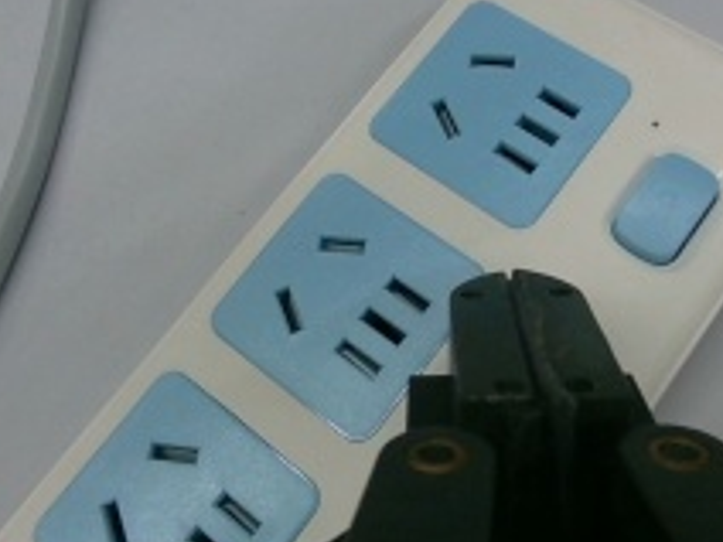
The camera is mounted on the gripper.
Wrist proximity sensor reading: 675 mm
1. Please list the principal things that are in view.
A white and blue power strip, a grey cable, a dark gripper and a pale grey surface are in view.
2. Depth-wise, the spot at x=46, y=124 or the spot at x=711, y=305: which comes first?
The spot at x=711, y=305.
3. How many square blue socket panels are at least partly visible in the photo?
Three panels
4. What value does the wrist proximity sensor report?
675 mm
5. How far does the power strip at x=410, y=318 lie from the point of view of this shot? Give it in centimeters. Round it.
12 centimeters.
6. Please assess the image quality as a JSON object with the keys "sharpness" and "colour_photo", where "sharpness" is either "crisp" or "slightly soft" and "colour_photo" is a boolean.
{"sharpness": "slightly soft", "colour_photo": true}
